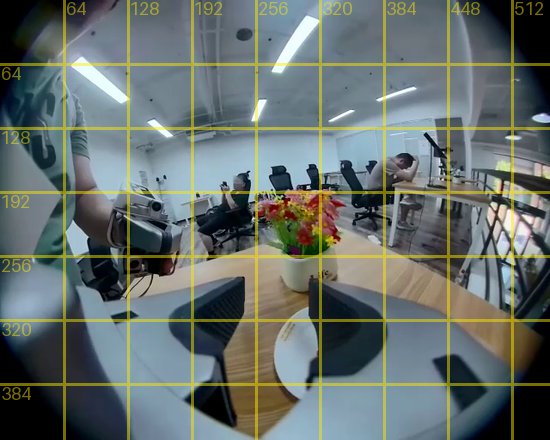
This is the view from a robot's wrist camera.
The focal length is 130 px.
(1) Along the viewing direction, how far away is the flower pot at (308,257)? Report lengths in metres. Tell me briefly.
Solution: Close to 0.23 m.
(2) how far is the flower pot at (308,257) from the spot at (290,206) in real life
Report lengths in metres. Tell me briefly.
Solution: 0.10 m
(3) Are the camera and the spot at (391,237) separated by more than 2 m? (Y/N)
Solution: N.
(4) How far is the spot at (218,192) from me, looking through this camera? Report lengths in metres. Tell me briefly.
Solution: Roughly 4.57 m from the viewpoint.
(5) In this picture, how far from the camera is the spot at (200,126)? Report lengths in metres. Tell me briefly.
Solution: Estimated at 3.23 m.
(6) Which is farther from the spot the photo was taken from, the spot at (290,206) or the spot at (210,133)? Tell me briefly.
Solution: That would be the spot at (210,133).
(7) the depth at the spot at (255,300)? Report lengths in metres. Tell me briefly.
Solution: Depth: 0.24 m.
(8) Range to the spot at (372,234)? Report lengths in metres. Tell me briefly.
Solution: Looks like 1.61 m.
